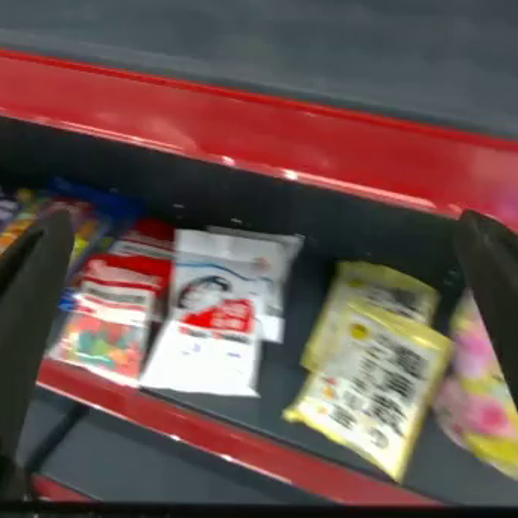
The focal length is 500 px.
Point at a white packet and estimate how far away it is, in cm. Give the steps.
Position in the image: (205, 353)
Edges: (198, 390), (227, 236)
Size in pixels = sqrt((227 - 198)**2 + (390 - 236)**2) = 157 px
Actual size ~ 21.2 cm
Depth = focal length * actual size / size in pixels = 500 * 21.2 / 157 = 67.5 cm
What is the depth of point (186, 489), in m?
0.896
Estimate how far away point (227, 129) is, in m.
0.269
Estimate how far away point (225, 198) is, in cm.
75.0
